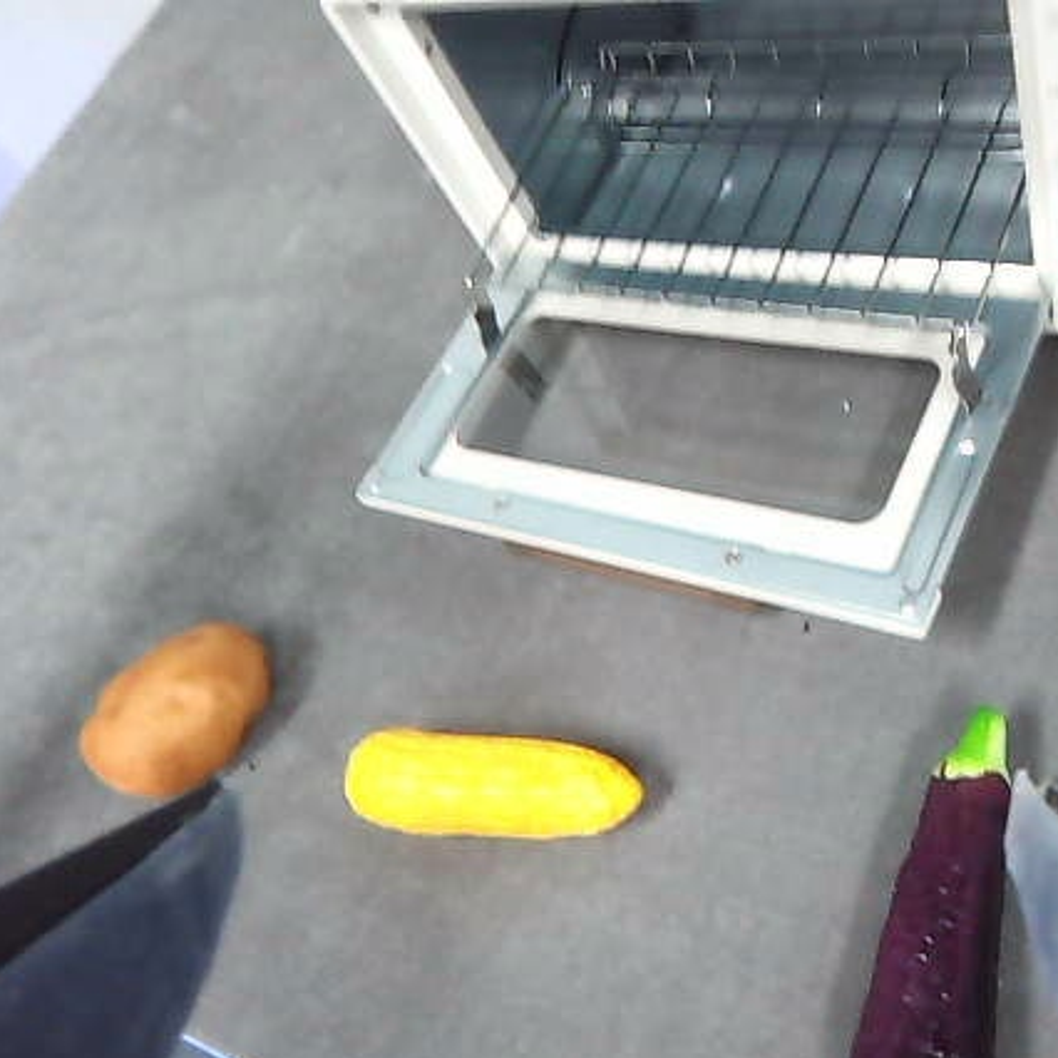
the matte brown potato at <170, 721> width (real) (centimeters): 6.3
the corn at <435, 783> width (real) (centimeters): 4.2
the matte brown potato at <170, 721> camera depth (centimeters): 51.4
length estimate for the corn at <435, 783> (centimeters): 13.0
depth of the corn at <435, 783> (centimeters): 46.1
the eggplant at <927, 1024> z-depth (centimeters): 36.2
